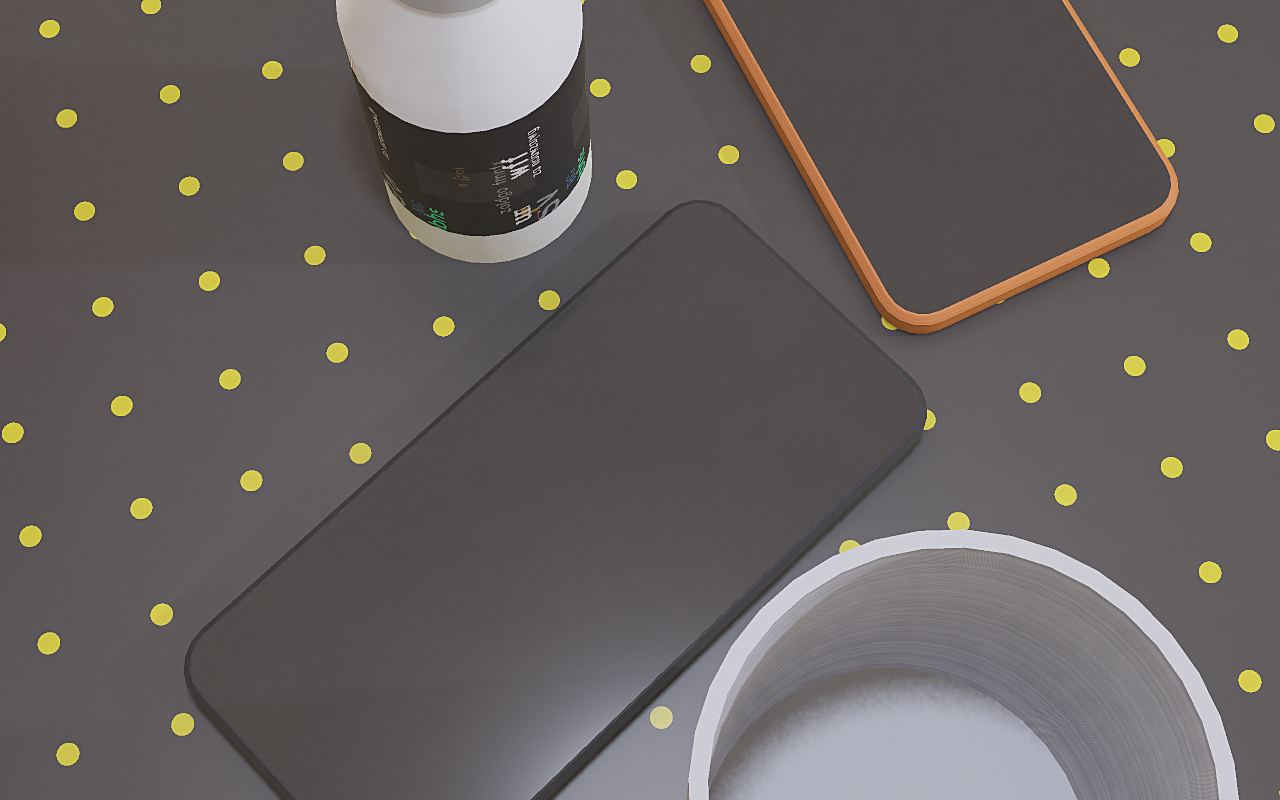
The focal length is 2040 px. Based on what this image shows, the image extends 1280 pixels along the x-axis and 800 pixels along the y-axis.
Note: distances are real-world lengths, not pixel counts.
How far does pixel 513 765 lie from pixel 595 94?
6.09 inches

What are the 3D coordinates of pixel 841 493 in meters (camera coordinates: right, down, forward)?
(0.042, 0.019, 0.425)

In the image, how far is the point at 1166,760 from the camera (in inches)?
13.44

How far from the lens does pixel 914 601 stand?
1.186 feet

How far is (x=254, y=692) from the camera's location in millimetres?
412

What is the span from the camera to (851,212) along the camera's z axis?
44.6 centimetres

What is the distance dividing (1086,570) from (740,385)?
0.122m

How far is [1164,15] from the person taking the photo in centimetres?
47.1

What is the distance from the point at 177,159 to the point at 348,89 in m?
0.042

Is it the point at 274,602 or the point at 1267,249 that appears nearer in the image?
the point at 274,602

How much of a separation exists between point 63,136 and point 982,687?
23.7cm

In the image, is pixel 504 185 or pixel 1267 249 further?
pixel 1267 249

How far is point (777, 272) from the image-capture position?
44.2cm

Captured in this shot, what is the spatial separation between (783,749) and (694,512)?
2.04 inches

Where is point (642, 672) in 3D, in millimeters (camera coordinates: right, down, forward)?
(1, 55, 413)

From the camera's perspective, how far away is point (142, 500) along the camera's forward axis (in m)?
0.434

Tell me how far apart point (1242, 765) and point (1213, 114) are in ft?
0.483

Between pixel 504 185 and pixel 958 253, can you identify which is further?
pixel 958 253

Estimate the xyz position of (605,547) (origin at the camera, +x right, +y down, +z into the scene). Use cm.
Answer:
(-0.7, 3.1, 42.2)

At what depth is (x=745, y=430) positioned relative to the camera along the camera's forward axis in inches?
16.93

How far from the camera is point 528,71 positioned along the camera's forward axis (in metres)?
0.380
